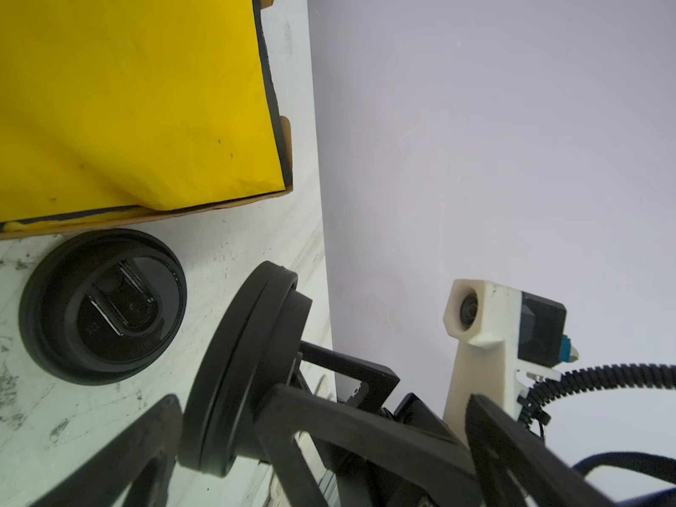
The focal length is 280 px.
Between the spot at (112,304) and the spot at (253,311), the one that lies farther from the camera is the spot at (112,304).
Between the black lid at (246,377) and the spot at (371,374), the one that lies farther from the camera is the spot at (371,374).
Between the spot at (53,47) and the spot at (325,34), the one that lies farther from the camera is the spot at (325,34).
The camera sees the spot at (184,54) at a depth of 0.17 m.
The distance from the camera to the spot at (37,466) is 0.15 m.
The segment joining the black lid at (246,377) and the spot at (112,304) has a length of 0.11 m.
The spot at (371,374) lies at a distance from the spot at (184,54) of about 0.22 m.
The estimated distance from the spot at (325,34) to the spot at (53,47) is 0.41 m.
